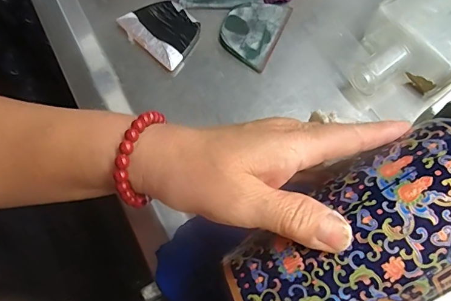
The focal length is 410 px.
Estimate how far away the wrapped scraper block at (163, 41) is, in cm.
42.0
